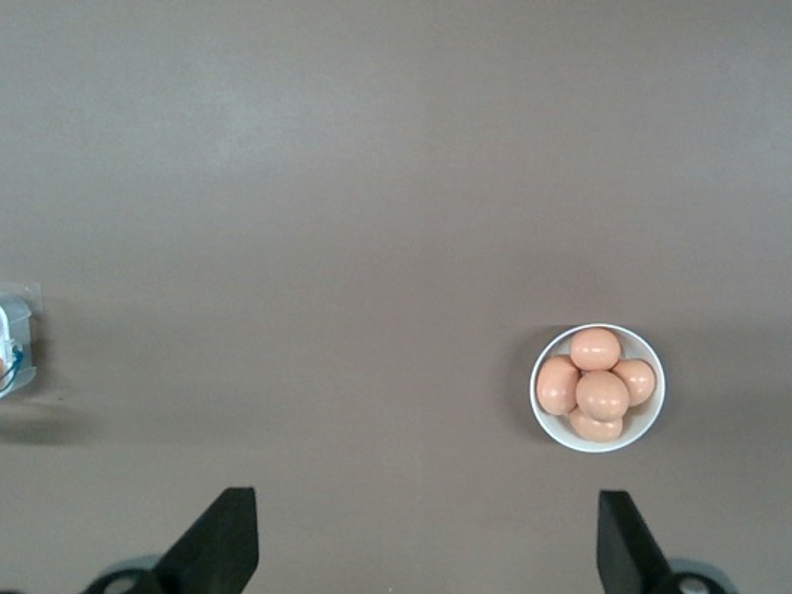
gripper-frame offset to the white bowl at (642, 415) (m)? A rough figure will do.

right 0.17 m, down 0.09 m, forward 0.34 m

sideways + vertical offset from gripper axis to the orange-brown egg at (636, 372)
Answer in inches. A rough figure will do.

right 6 in, down 2 in

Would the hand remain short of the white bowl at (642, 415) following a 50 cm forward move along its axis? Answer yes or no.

no

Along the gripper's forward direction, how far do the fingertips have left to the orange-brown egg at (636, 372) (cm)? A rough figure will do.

34 cm

